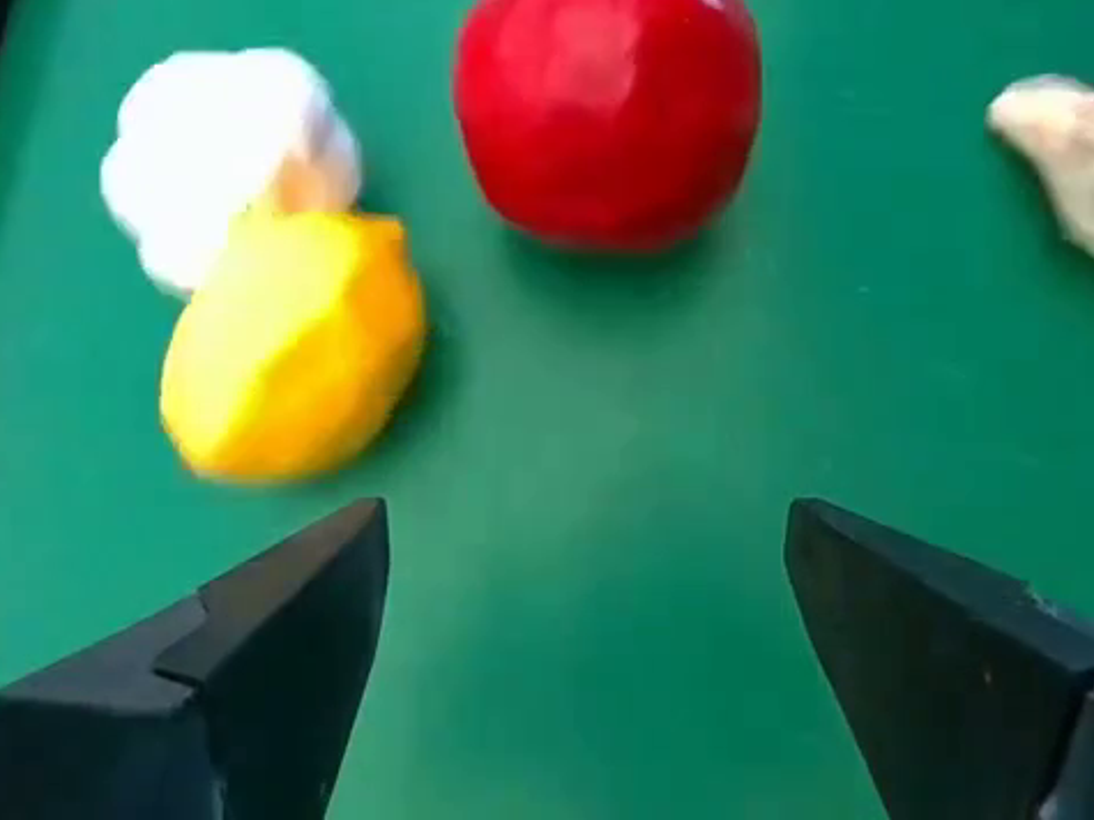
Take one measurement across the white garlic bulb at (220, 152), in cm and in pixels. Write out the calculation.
Physical span ≈ 6.0 cm
Edge pixels: (111, 213), (329, 93)
Apparent span = sqrt((329 - 111)^2 + (213 - 93)^2) = 249 px
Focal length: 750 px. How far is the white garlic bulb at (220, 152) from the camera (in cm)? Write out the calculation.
Distance = focal length * physical span / apparent span = 750 * 6.0 / 249 = 18.1 cm
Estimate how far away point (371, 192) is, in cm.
21.6
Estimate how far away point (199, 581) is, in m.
0.195
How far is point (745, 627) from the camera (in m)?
0.177
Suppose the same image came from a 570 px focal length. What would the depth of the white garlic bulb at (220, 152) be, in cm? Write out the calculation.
Distance = focal length * physical span / apparent span = 570 * 6.0 / 249 = 13.7 cm
